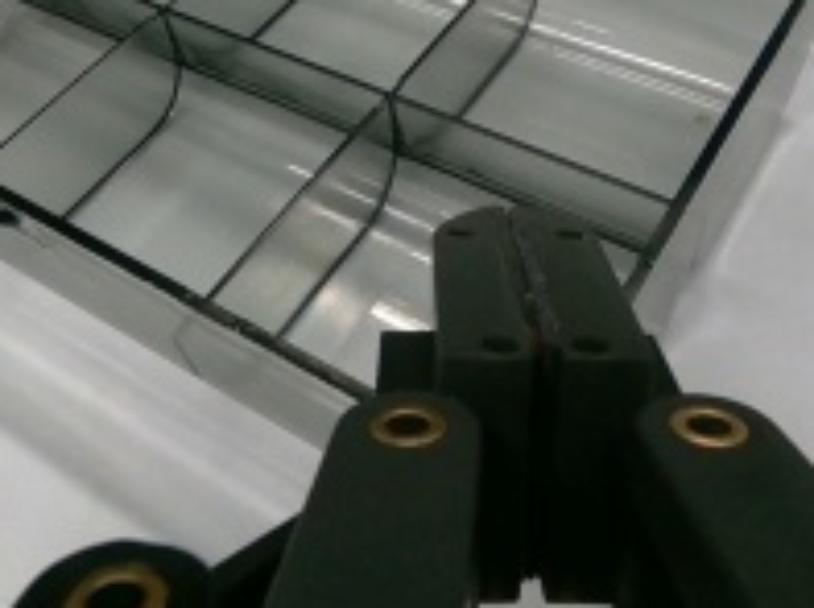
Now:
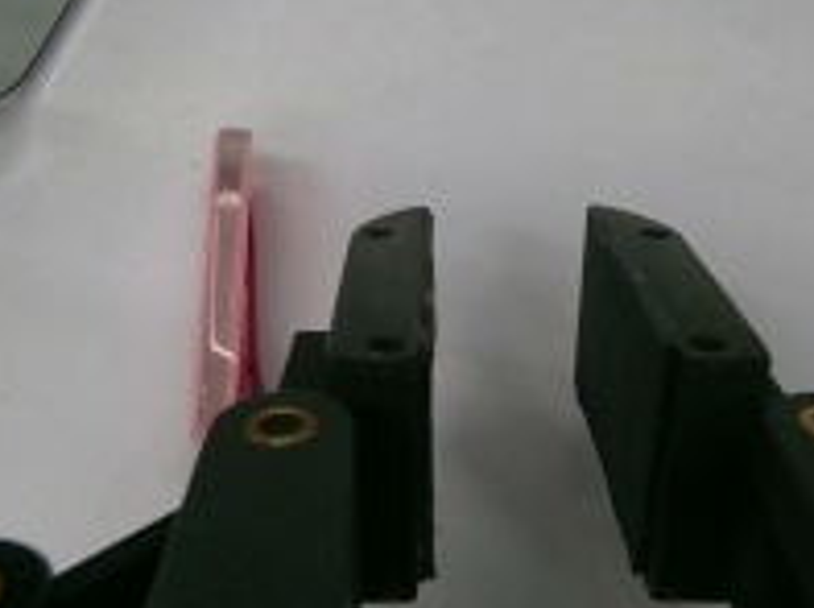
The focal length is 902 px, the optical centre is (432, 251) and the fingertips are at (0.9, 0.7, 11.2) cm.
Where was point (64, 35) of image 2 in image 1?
[734, 215]
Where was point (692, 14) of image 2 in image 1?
out of view
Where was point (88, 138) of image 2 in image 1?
[771, 318]
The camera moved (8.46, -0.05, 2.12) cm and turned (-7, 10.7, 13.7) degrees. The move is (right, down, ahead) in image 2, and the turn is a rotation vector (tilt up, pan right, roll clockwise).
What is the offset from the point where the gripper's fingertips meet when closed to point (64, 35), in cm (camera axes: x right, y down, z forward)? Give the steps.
In image 1: (734, 215)
Lens distortion: small
With the camera's turn undone = (734, 215) rotated by (7, -10.7, -13.7) degrees = (531, 59)
Disparity in x = 531 - 64 = 467 px
Pixels from centre = 531 - 432 = 99 px
Depth = (focal length × move right - pixels from centre × move ahead) / disparity = (902 × 8.46 - 99 × 2.12) / 467 = (7630.92 - 209.88) / 467 = 7421.04 / 467 = 15.9 cm
Right of the camera = (x - centre x) × depth / focal length = (64 - 432) × 15.9 / 902 = -6.5 cm
Down from the camera = (y - centre y) × depth / focal length = (35 - 251) × 15.9 / 902 = -3.8 cm
From the fingertips = (right, down, depth) - fingertips = (-6.5, -3.8, 15.9) - (0.9, 0.7, 11.2) = (-7.4, -4.5, 4.7) cm
Between the fingers? no
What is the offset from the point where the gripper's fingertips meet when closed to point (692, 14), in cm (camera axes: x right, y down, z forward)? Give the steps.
In image 1: out of view, so can't triangulate
Depth by eye ≈ 15.0 cm
Right of the camera = (x - centre x) × depth / focal length = (692 - 432) × 15.0 / 902 = 4.3 cm
Down from the camera = (y - centre y) × depth / focal length = (14 - 251) × 15.0 / 902 = -3.9 cm
From the fingertips = (right, down, depth) - fingertips = (4.3, -3.9, 15.0) - (0.9, 0.7, 11.2) = (3.4, -4.6, 3.8) cm
Between the fingers? no
